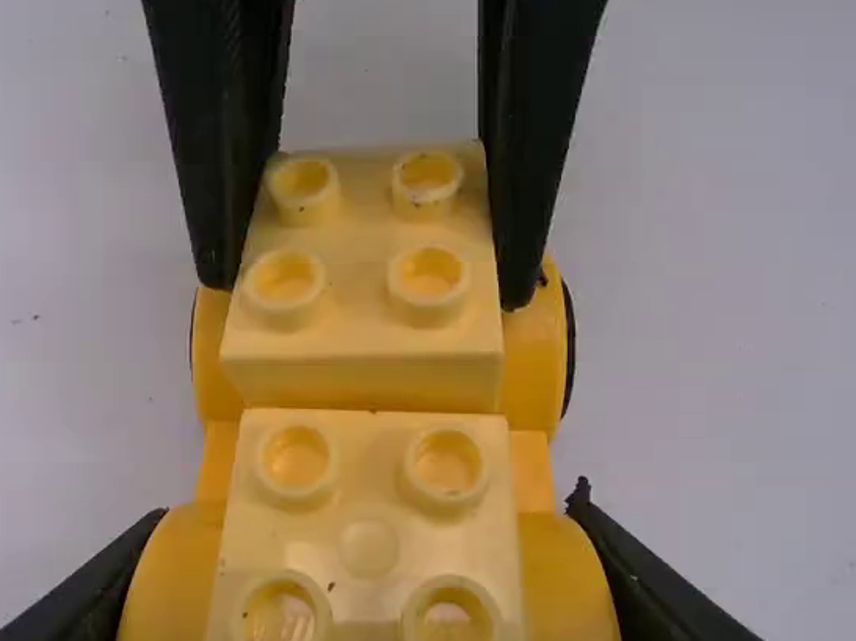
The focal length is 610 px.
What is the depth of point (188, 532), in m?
0.074
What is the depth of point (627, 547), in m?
0.073
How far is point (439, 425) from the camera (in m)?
0.070
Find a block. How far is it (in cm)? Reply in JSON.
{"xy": [370, 555], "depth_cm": 6.4}
